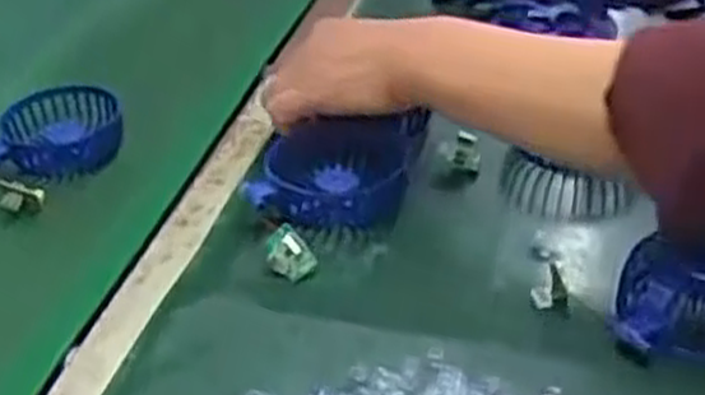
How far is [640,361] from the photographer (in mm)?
523

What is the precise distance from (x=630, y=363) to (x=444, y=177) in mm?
209

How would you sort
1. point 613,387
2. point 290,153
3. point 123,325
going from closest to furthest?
point 613,387, point 123,325, point 290,153

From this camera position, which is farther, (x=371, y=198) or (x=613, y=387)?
(x=371, y=198)

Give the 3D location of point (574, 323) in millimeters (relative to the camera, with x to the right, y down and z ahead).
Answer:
(121, 69, 557)

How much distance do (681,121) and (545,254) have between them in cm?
13.0

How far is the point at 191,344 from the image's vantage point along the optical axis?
1.766 feet

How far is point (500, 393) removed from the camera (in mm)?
500

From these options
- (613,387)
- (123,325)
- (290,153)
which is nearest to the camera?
(613,387)

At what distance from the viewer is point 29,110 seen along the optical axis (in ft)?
2.45

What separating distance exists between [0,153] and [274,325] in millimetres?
270

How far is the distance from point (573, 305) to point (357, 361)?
0.418ft

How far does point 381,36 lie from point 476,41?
7.1 cm

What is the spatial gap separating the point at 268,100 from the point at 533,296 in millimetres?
232

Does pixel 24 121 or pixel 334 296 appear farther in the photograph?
pixel 24 121

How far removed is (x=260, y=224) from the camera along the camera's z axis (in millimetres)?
623

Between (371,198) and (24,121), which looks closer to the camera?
(371,198)

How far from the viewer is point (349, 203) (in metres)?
0.63

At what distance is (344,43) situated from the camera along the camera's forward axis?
0.66 metres

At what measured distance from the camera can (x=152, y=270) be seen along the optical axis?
0.60 meters

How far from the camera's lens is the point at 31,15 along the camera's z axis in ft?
5.36

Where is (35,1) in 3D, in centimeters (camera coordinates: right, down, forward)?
(-51.4, -31.7, 162.5)

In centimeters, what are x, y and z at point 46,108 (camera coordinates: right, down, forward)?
(-23.1, -6.7, 75.4)
